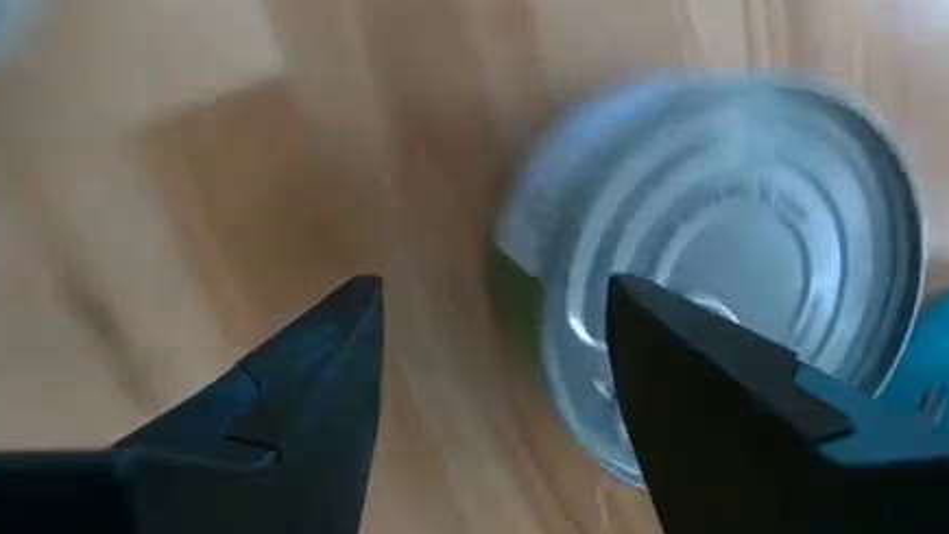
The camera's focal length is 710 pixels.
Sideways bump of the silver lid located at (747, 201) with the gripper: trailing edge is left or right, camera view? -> Left
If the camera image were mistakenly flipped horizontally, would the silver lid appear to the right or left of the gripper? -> Left
